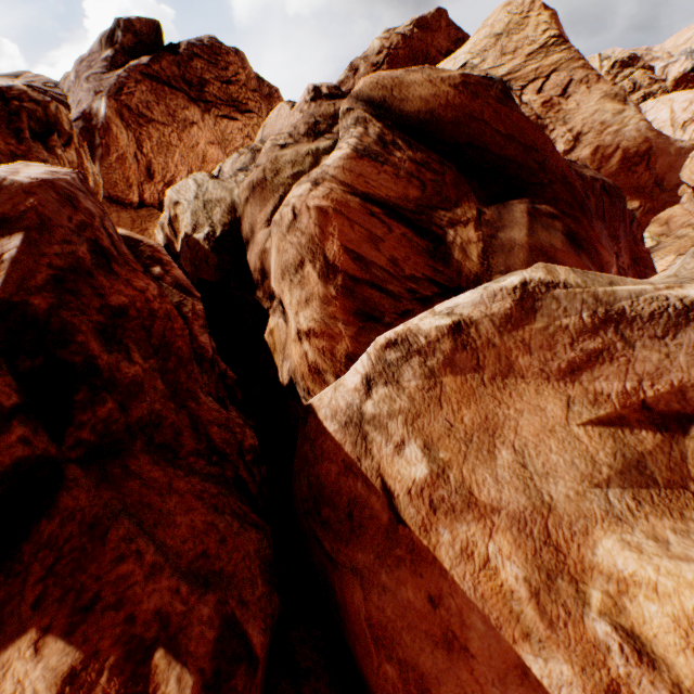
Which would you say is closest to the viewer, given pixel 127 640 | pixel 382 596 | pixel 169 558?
pixel 127 640

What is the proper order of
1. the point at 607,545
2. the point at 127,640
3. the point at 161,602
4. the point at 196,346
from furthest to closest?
the point at 196,346 > the point at 607,545 > the point at 161,602 > the point at 127,640

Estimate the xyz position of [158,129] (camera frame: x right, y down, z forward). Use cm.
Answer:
(-1387, -1603, 2558)

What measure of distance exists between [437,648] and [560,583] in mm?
1438

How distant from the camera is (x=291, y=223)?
7.11m

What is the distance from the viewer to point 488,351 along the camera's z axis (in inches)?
161

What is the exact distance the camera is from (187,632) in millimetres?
2570

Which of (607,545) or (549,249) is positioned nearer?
(607,545)

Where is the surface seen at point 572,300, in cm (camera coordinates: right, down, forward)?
(241, -49, 371)

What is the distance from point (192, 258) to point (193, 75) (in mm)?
27027

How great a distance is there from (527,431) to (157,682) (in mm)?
3835

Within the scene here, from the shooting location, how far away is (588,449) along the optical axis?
366cm

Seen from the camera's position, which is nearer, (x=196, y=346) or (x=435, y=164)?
(x=196, y=346)

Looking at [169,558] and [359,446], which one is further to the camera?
[359,446]

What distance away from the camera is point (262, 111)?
33.3m

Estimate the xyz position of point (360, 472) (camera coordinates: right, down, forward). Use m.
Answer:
(0.16, 1.49, 4.14)

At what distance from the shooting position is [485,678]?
3482mm

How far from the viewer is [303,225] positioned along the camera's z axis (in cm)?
690

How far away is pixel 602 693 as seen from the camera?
309 centimetres

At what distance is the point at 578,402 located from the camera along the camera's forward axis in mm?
3768

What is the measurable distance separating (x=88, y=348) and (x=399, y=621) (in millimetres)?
4305

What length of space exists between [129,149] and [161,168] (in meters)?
2.14

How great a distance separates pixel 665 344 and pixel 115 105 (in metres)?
33.0
